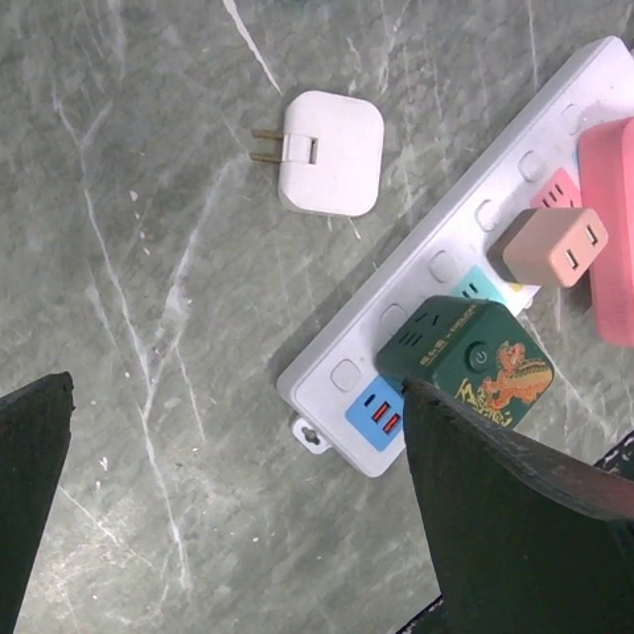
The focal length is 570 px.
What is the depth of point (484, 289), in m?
0.333
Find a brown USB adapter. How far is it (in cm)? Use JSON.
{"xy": [550, 245], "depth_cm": 29.2}
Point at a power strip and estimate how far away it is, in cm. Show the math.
Pixel: (596, 93)
Opposite edges: (429, 213), (529, 304)
Size in pixels = √((529 − 429)² + (304 − 213)²) = 135 px
True size ≈ 8.3 cm
Depth = focal length × true size ÷ size in pixels = 570 × 8.3 ÷ 135 = 35.0 cm
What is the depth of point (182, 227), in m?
0.311
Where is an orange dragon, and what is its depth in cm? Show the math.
Pixel: (522, 382)
Opposite edges: (491, 407), (529, 359)
Size in pixels = √((529 − 491)² + (407 − 359)²) = 61 px
True size ≈ 3.0 cm
Depth = focal length × true size ÷ size in pixels = 570 × 3.0 ÷ 61 = 28.0 cm
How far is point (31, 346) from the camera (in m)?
0.295
